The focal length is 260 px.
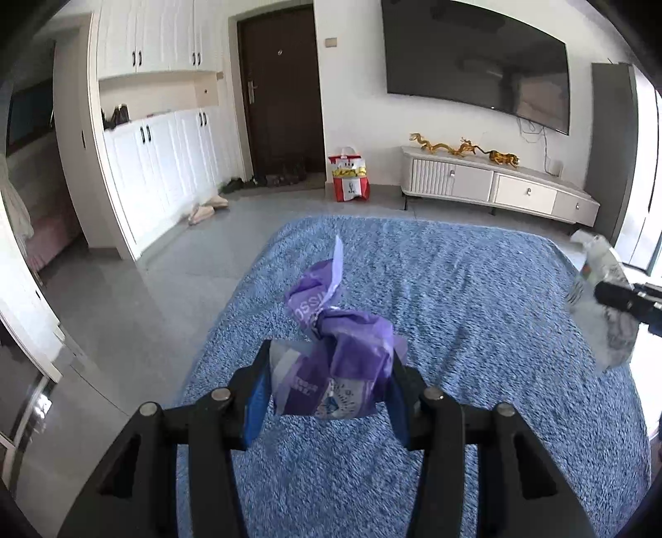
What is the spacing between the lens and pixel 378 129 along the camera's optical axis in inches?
62.48

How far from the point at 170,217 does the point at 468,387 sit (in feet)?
7.13

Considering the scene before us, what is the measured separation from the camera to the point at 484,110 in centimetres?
127.0

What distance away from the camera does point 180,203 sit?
1815mm

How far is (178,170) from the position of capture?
1.71 m

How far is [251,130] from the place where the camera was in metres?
2.34

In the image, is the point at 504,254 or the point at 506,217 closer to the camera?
the point at 504,254

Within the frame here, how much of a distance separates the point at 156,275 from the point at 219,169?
4.743 feet

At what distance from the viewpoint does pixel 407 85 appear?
1293 millimetres

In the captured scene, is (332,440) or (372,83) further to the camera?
(372,83)

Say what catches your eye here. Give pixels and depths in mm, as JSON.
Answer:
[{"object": "shaggy blue rug", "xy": [476, 298], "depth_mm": 298}]

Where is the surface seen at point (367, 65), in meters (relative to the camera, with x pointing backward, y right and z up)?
(-1.295, 0.281, 1.495)

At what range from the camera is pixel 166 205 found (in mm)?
1662

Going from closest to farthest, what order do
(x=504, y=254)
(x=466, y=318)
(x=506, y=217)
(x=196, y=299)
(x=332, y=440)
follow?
(x=332, y=440) < (x=466, y=318) < (x=504, y=254) < (x=196, y=299) < (x=506, y=217)

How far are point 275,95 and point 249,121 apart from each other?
417mm

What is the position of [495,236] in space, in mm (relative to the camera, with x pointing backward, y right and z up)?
(-415, 330, 83)

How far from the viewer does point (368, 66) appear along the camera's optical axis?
1301 mm

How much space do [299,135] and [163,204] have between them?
1478mm
